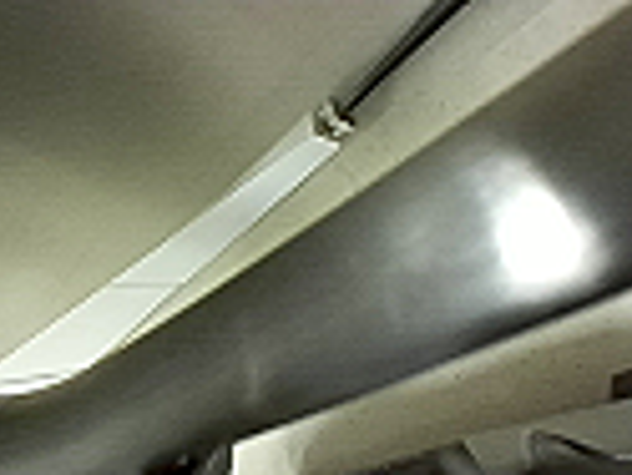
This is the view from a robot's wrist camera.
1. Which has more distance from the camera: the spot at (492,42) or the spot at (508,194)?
the spot at (492,42)
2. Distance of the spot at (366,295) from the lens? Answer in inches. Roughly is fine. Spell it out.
six inches
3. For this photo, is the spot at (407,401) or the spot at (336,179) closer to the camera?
the spot at (407,401)
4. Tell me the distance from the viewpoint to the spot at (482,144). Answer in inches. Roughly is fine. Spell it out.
five inches
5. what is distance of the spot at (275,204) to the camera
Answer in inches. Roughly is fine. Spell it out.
thirty-eight inches
